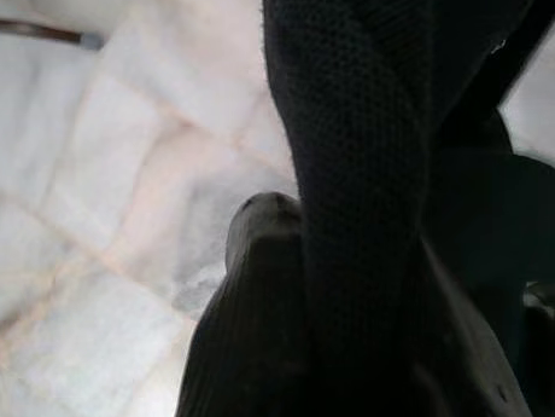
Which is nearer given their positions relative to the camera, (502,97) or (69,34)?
(502,97)

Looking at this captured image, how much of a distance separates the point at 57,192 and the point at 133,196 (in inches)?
5.60

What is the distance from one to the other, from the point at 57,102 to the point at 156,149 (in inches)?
8.09

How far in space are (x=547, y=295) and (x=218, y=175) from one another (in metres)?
0.58

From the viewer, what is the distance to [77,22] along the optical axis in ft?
2.58

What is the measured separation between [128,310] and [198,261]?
13.8cm

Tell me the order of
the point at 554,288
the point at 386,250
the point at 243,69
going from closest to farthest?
the point at 386,250
the point at 554,288
the point at 243,69

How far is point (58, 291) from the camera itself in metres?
0.78

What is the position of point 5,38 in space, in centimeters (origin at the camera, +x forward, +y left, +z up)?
(82.1, 46.3, 28.9)

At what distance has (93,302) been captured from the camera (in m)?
0.76

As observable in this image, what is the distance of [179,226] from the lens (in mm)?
710

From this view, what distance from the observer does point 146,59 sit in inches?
29.29

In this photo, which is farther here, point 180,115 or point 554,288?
point 180,115

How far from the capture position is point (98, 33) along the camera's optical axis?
77.4cm

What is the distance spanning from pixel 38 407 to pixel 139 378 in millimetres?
196

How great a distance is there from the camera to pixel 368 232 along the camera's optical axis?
2.22 inches

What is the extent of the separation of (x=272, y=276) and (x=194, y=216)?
0.65m

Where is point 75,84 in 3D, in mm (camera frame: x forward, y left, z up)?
(782, 326, 200)

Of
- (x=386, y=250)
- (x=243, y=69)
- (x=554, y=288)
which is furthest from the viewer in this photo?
(x=243, y=69)

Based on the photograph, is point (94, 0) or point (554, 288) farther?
point (94, 0)

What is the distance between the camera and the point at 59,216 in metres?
0.78

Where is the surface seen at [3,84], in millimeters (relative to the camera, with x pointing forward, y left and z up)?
(819, 463, 210)

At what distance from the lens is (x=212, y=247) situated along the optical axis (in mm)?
693
